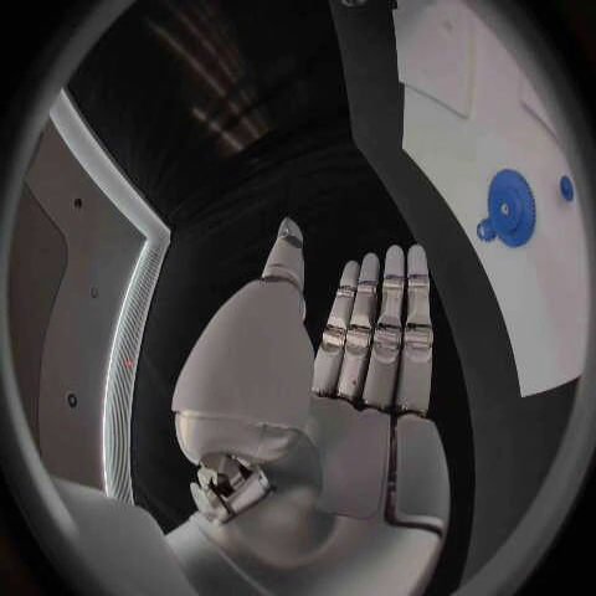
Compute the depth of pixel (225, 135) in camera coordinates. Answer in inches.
Pixel (225, 135) sits about 33.4 inches away.
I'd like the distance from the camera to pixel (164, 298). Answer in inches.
41.8 inches, roughly.
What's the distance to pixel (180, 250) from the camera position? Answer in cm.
117.0 centimetres or so.
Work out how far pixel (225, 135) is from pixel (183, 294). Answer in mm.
Roughly 895 millimetres in a straight line.
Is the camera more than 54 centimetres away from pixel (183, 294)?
yes
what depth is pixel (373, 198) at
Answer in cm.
Around 75.7 centimetres.
